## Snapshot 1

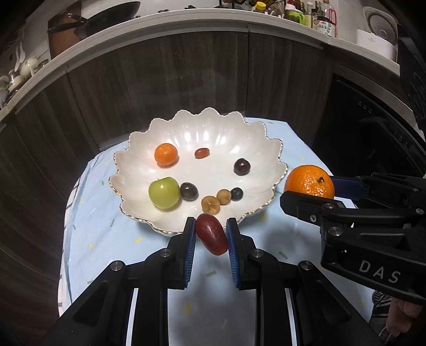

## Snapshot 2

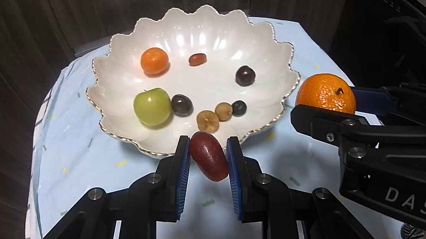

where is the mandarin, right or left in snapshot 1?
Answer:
Right
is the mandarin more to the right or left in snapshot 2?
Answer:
Right
